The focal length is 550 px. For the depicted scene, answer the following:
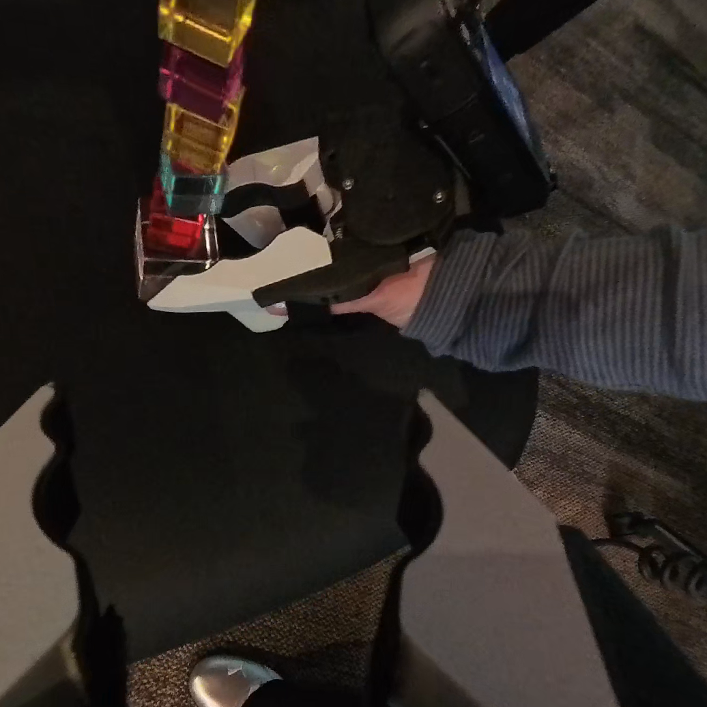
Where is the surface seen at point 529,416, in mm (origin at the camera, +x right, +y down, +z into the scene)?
(121, 50, 429)

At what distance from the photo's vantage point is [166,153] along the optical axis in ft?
0.756

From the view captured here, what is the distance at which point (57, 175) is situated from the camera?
0.296m

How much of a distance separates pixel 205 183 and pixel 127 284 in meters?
0.085

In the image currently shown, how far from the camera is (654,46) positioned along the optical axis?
2.035m

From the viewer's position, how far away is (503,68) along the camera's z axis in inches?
9.30

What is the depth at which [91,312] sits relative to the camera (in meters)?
0.272

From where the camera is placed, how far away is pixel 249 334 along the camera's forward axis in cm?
31.9

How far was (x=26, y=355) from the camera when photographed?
0.243 metres

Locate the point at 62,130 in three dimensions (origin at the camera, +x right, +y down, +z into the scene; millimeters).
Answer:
(-169, -127, 312)

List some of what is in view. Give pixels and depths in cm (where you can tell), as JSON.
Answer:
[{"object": "clear cube", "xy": [175, 263]}, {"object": "grey-blue sleeve", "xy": [654, 305], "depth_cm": 27.4}]

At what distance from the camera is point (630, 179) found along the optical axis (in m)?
1.664
